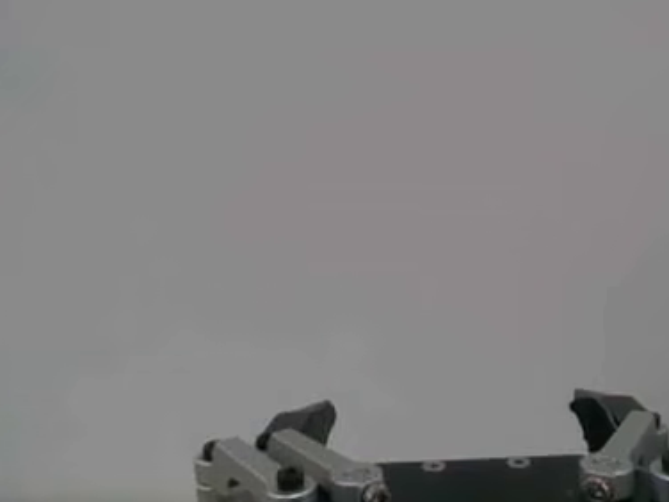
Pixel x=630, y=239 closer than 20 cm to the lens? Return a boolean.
false
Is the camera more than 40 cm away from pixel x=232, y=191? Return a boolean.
true
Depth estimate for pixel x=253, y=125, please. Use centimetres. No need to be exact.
60
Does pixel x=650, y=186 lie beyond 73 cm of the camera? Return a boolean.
false
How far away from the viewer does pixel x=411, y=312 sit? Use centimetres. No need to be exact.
58
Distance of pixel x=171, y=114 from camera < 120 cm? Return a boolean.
true
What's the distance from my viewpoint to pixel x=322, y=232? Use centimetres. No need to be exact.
60
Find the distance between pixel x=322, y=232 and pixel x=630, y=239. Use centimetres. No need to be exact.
31
